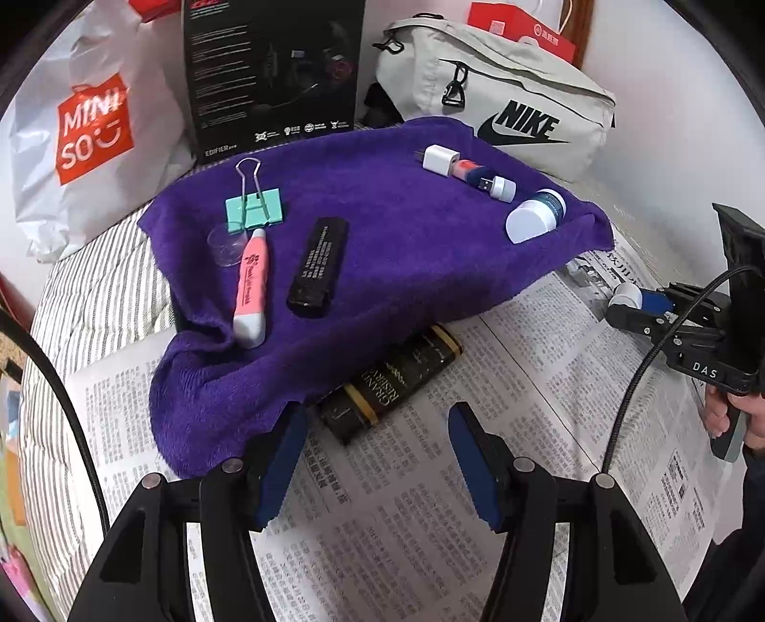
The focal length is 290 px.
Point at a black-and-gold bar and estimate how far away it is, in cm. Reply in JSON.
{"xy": [392, 378], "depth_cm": 13.3}
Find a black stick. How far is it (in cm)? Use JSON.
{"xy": [318, 268], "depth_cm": 15.9}
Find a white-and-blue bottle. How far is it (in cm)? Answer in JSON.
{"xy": [536, 216], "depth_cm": 18.1}
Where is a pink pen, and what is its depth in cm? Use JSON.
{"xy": [251, 287], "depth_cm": 14.8}
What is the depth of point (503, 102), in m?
0.261
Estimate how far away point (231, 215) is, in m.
0.184
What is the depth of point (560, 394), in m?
0.143
